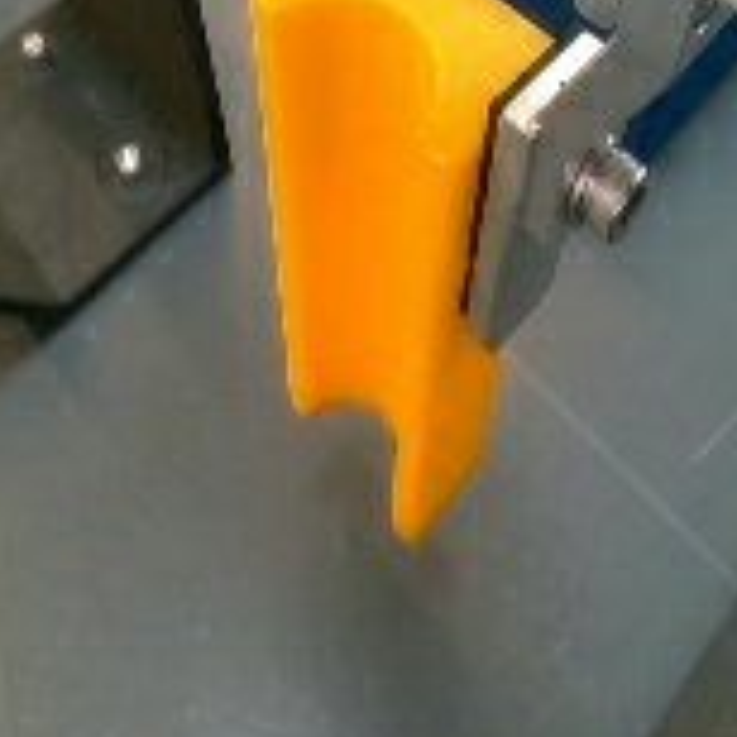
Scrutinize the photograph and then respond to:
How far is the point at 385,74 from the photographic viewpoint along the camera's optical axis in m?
0.131

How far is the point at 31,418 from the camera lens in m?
0.251

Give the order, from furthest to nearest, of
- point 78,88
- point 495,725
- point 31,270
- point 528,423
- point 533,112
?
point 78,88 → point 31,270 → point 528,423 → point 495,725 → point 533,112

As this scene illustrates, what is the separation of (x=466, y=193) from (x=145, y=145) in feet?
0.698

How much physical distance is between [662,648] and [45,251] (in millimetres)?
230

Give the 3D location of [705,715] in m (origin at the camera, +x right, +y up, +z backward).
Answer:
(0.084, -0.065, -0.189)

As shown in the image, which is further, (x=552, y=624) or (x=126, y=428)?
(x=126, y=428)

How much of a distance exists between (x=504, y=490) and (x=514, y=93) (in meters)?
0.143

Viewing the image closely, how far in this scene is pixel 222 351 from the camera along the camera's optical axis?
0.851 ft

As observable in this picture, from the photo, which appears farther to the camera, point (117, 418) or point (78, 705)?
point (117, 418)

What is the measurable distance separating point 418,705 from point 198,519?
0.260 ft

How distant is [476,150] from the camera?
4.31 inches

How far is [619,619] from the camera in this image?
0.216 m

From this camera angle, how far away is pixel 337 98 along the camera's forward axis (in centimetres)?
13.8

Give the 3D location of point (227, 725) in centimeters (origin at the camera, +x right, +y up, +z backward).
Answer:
(-3.9, -7.4, -20.8)

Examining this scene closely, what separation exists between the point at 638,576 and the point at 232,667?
11.9 cm

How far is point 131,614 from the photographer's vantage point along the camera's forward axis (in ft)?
0.728

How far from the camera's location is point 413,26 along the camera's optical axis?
123 millimetres

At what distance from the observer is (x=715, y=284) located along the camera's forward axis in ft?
0.863

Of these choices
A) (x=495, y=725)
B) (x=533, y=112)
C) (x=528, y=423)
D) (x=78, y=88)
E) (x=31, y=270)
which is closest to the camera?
(x=533, y=112)

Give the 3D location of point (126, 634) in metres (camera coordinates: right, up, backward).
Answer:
(-0.071, -0.059, -0.220)

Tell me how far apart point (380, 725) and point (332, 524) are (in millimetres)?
47

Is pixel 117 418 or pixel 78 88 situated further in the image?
pixel 78 88
